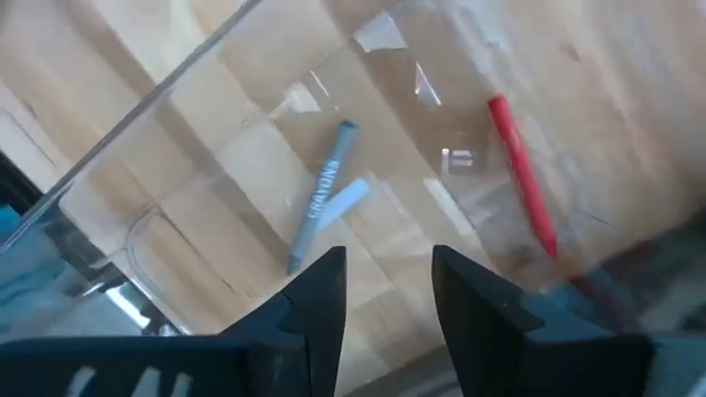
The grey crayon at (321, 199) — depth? 190mm
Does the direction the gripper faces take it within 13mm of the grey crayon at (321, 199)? no
